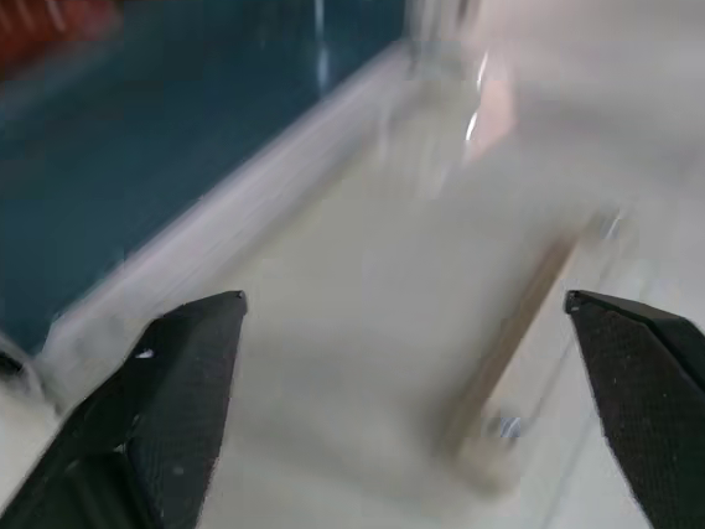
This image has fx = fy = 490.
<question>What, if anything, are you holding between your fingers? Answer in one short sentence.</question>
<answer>I don't appear to be holding anything.</answer>
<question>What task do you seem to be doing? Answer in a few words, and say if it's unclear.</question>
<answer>Unclear, perhaps reaching for a bar-shaped handle</answer>
<question>How far is the surface at (167, 520) from me, looking through this camera (inches)?</question>
<answer>2.6</answer>
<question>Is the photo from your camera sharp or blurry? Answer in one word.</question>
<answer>Blurry</answer>
<question>Let me know the depth of the surface at (208, 317). In inches, please.</question>
<answer>3.3</answer>
<question>Is the spot at (509, 358) nearer the camera than the surface at (503, 498) is? Write 1 for yes and 0 for no.</question>
<answer>0</answer>
